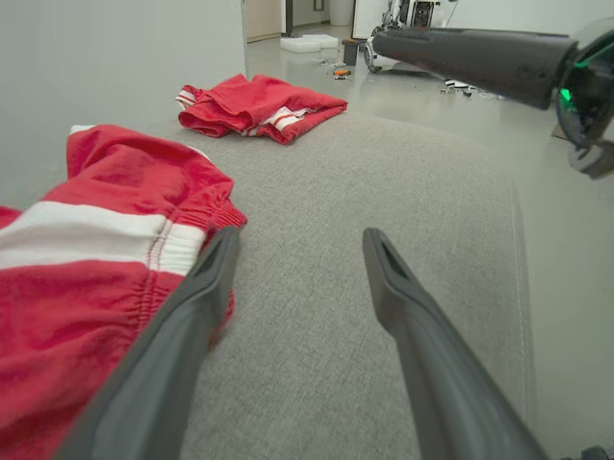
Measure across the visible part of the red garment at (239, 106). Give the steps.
Actual size ≈ 22.6 cm
Endpoints: (177, 100), (334, 116)
Size in pixels = √((334 − 177)² + (116 − 100)²) = 158 px
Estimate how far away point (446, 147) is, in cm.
39.9
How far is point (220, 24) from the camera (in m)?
0.888
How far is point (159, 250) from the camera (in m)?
0.116
